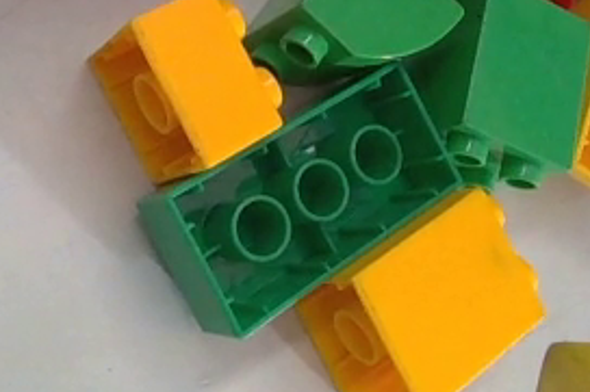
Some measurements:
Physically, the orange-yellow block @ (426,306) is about 5.0 cm in length.
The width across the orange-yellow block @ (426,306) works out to 3.3 cm.
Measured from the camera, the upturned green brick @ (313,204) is 18.1 cm away.
